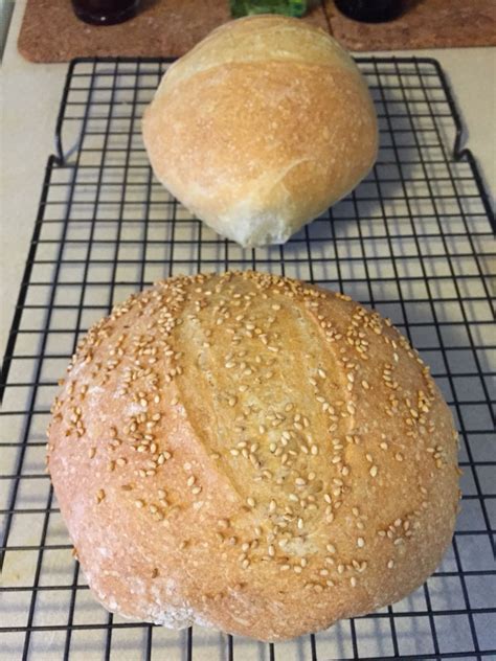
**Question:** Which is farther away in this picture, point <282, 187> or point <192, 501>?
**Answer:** I think point <282, 187>.

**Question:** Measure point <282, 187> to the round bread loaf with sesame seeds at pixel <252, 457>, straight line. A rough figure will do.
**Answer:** I get 21 centimetres.

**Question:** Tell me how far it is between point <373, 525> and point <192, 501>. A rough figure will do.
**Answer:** ~8 centimetres

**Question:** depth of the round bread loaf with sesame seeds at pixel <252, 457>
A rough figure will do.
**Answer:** That's 44 centimetres.

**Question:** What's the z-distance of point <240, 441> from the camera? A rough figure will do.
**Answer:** It's roughly 44 centimetres from the lens.

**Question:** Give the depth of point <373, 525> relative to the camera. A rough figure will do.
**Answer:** Its depth is about 44 centimetres.

